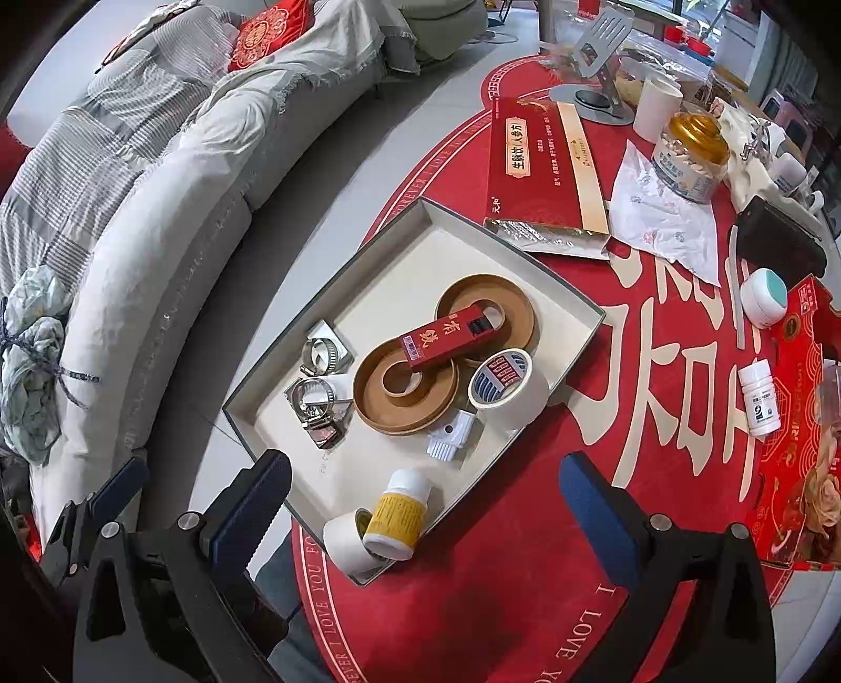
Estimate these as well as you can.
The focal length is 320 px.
- How far from the camera would you say the small red box is? (in cm) Format: JSON
- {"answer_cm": 24.0}
- Find the distance between the red tablecloth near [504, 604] and the camera. (in cm) Format: JSON
- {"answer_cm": 20.4}
- How long would the small red box be if I held it up to a ruler? (in cm) Format: JSON
- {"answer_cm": 6.8}
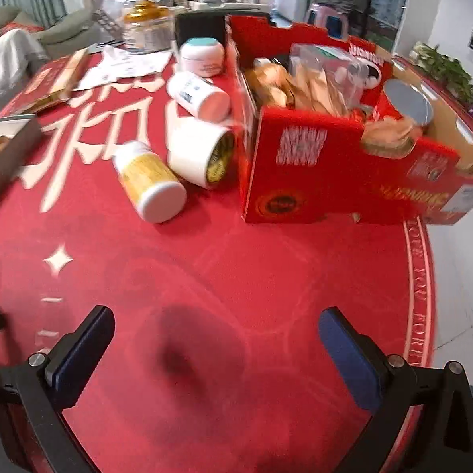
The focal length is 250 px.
- How far from the camera would you say the blue-labelled bottle near [199, 96] is? (in cm) Format: JSON
- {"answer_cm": 20.3}
- Find the distance between the yellow-labelled bottle near [150, 182] and the camera. (in cm) Format: JSON
- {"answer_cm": 14.9}
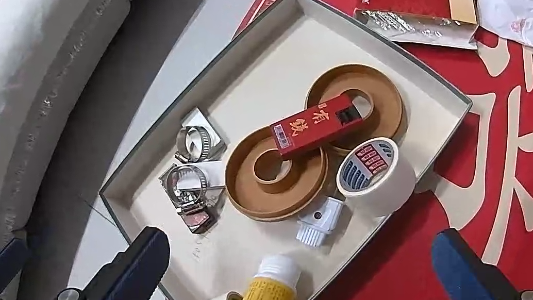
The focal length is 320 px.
- How far from the camera would you say the yellow-label bottle is? (in cm) Format: JSON
- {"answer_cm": 19.6}
- Find the distance between the shallow grey tray and the camera. (in cm) Format: JSON
- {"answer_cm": 31.8}
